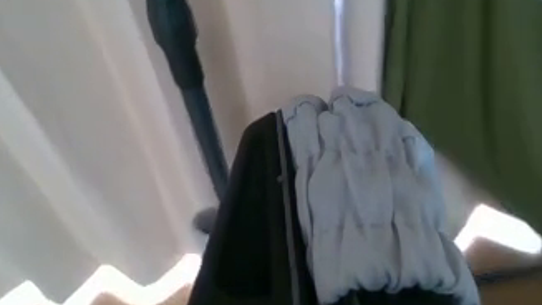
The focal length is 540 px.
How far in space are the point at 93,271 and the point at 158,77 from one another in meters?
0.57

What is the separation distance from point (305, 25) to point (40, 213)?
0.55m

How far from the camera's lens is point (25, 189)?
81.6cm

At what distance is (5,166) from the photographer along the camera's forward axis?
2.505ft

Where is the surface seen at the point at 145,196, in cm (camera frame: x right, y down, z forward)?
(-20.1, 7.0, 85.7)

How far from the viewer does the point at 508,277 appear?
106.9 cm

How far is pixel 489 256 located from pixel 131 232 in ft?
2.31

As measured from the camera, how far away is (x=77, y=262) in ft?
3.38

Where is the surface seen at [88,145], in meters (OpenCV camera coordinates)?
(-0.253, -0.010, 0.743)

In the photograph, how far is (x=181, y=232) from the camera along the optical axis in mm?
952

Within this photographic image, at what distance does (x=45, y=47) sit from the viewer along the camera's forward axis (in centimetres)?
59.2

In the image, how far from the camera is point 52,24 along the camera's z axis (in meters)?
0.56

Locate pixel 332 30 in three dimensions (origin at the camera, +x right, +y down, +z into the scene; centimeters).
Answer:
(6.7, -13.5, 60.4)

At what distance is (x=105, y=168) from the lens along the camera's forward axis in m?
0.79

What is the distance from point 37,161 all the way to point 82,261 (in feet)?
1.07

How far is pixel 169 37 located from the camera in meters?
0.42

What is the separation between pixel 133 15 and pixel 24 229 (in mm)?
528

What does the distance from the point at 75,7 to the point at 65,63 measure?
0.09 meters
